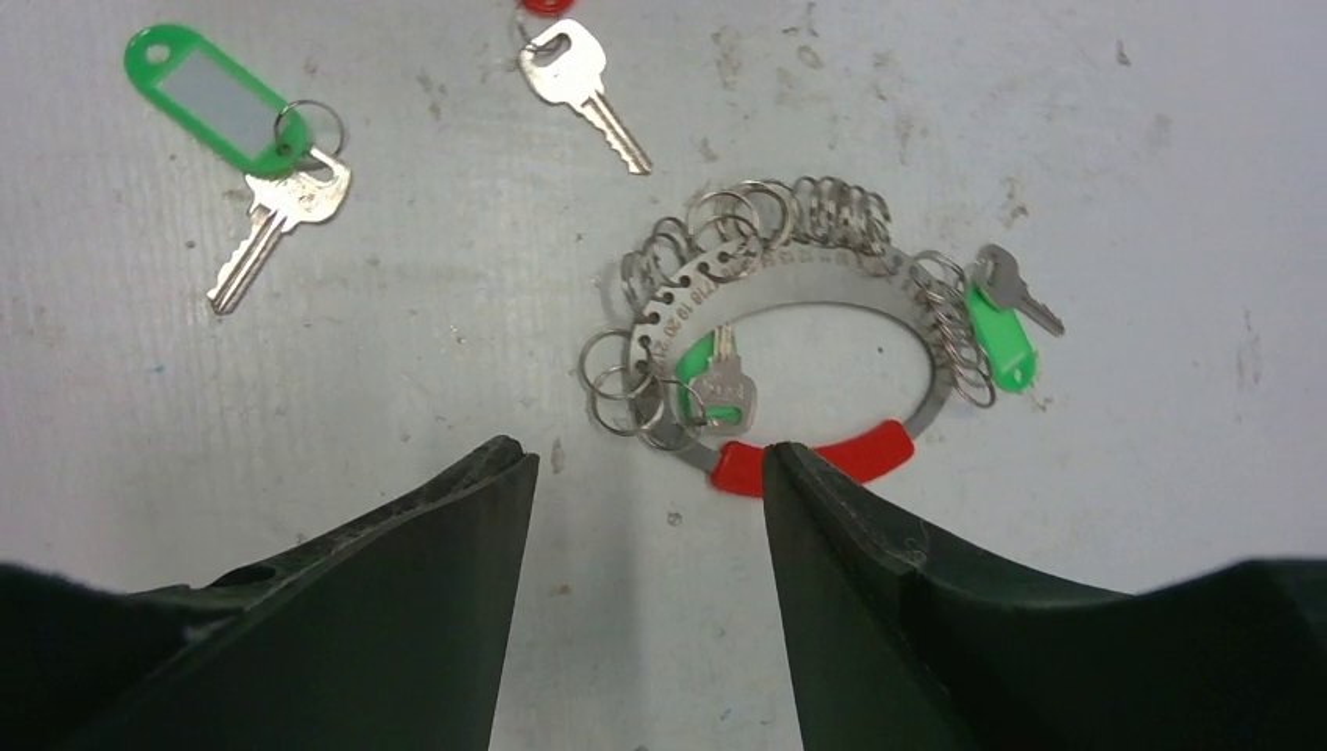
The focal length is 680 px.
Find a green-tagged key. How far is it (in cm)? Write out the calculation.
Location: (187, 74)
Edges: (191, 132), (240, 67)
Apparent size = sqrt((240 - 191)^2 + (132 - 67)^2) = 81 px
Actual size ≈ 2.2 cm
Distance = focal length * actual size / apparent size = 680 * 2.2 / 81 = 18.5 cm
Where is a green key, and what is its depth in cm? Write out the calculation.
Location: (1002, 337)
Edges: (989, 302), (1022, 389)
Apparent size = sqrt((1022 - 989)^2 + (389 - 302)^2) = 93 px
Actual size ≈ 3.8 cm
Distance = focal length * actual size / apparent size = 680 * 3.8 / 93 = 27.8 cm
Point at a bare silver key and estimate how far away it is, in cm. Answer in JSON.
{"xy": [568, 79], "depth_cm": 21.4}
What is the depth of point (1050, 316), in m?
0.281
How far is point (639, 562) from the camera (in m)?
0.222
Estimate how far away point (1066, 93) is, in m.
0.285
